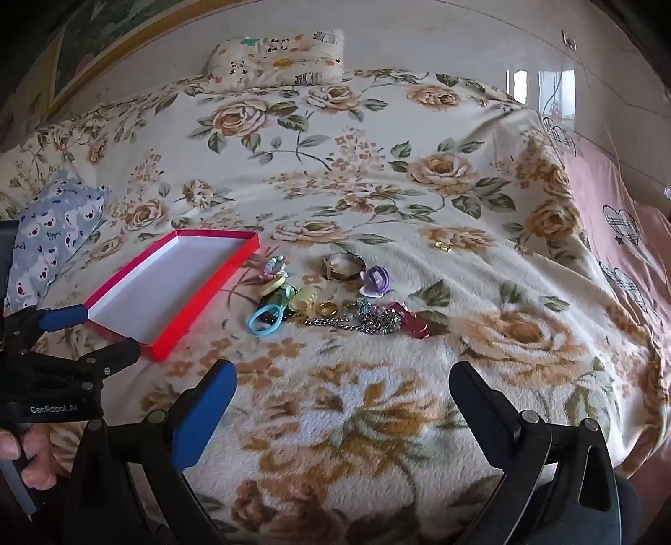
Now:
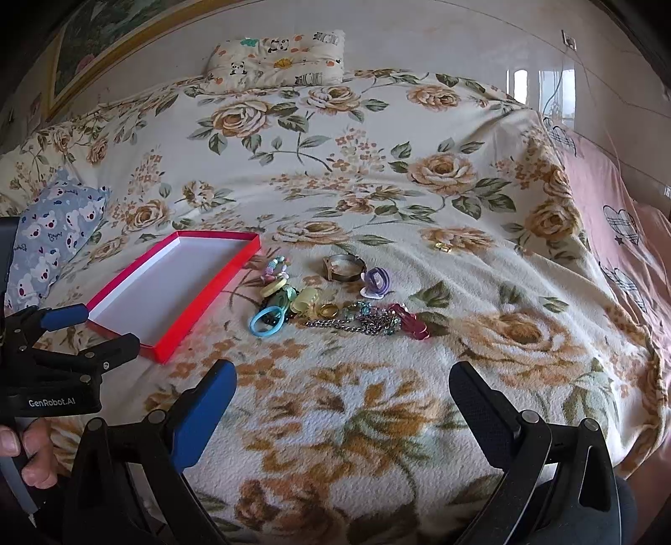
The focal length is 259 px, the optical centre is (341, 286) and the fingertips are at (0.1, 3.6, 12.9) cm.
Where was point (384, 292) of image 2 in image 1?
[383, 290]
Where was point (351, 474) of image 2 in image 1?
[350, 475]
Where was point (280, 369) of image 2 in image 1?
[278, 369]
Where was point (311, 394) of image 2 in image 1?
[310, 393]
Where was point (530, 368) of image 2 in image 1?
[532, 367]
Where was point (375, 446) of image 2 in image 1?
[374, 447]
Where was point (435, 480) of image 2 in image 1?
[435, 481]
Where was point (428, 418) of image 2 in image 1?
[429, 418]
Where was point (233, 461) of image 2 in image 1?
[230, 461]
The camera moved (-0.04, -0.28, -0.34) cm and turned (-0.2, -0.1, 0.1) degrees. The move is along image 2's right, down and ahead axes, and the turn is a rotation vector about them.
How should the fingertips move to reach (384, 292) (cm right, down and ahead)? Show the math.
In image 1: (383, 290)
Lens distortion: small
Corrected for the turn = (383, 290) rotated by (0.2, 0.1, -0.1) degrees = (383, 289)
Parallax in y = 289 - 292 = -3 px, too small to triangulate
Depth by eye: about 30.9 cm
Right of the camera = (x - centre x) * depth / focal length = (384 - 341) * 30.9 / 259 = 5.1 cm
Down from the camera = (y - centre y) * depth / focal length = (292 - 286) * 30.9 / 259 = 0.7 cm
From the fingertips = (right, down, depth) - fingertips = (5.1, 0.7, 30.9) - (0.1, 3.6, 12.9) = (5.0, -2.9, 18.0) cm
If I closed now, would that point be between the fingertips? no
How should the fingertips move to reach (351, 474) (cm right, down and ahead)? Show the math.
In image 1: (350, 475)
Lens distortion: too large to triangulate
Depth by eye: about 14.8 cm
Right of the camera: about 0.7 cm
Down from the camera: about 13.3 cm
From the fingertips = (right, down, depth) - fingertips = (0.7, 13.3, 14.8) - (0.1, 3.6, 12.9) = (0.6, 9.7, 1.9) cm
If I closed now, would that point be between the fingertips? no
